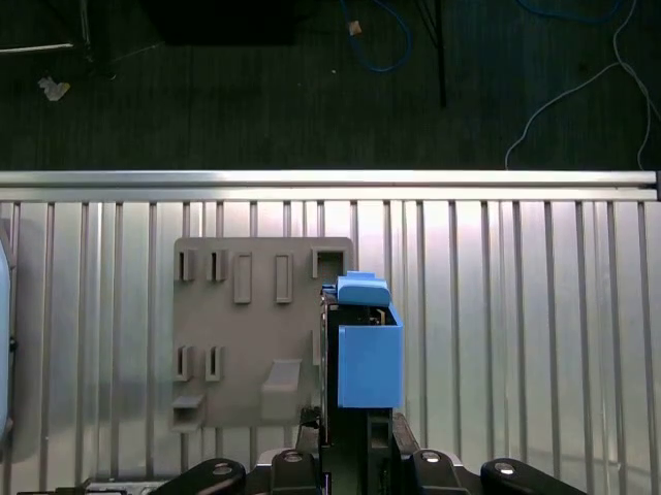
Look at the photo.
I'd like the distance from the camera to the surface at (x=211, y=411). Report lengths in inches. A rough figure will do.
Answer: About 18 in.
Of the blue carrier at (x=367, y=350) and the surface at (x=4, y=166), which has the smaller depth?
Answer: The blue carrier at (x=367, y=350).
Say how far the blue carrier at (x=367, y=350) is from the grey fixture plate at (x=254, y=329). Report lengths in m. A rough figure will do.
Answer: About 0.36 m.
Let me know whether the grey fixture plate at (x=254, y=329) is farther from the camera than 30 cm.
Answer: Yes.
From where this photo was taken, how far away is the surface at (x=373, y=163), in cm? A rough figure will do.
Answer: About 130 cm.
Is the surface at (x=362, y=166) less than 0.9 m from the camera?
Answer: No.
